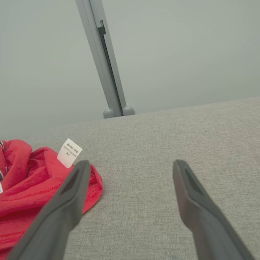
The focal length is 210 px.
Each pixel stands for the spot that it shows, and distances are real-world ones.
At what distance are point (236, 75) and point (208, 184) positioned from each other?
53.9cm

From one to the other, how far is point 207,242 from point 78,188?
52 mm

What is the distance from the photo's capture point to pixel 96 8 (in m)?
0.578

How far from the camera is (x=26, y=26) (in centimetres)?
61.4

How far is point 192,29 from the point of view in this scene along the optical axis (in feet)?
1.900

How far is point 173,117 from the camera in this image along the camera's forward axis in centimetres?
35.2

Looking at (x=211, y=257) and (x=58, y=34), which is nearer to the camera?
(x=211, y=257)

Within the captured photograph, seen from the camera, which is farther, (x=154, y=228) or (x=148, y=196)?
(x=148, y=196)

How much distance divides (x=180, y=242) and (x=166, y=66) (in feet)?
1.847

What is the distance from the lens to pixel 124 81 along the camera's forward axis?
679 millimetres

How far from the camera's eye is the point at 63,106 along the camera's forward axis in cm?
75.4

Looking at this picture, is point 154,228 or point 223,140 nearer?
point 154,228

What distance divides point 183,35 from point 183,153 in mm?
452

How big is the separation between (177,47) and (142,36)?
105mm

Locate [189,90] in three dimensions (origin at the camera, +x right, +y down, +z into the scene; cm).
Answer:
(19.1, -12.4, 67.5)

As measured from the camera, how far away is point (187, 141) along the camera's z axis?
0.901 feet

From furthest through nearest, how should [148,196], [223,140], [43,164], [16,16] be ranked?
[16,16], [223,140], [43,164], [148,196]

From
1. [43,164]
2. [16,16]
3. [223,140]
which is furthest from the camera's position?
[16,16]

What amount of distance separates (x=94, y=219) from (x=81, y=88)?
578 mm

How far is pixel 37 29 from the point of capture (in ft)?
2.028

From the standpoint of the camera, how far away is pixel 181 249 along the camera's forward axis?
0.154m

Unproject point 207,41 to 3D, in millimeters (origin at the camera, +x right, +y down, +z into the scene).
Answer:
(213, -246, 591)

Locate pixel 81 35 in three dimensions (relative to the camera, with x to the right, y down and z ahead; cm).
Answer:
(-14.3, -27.5, 61.9)
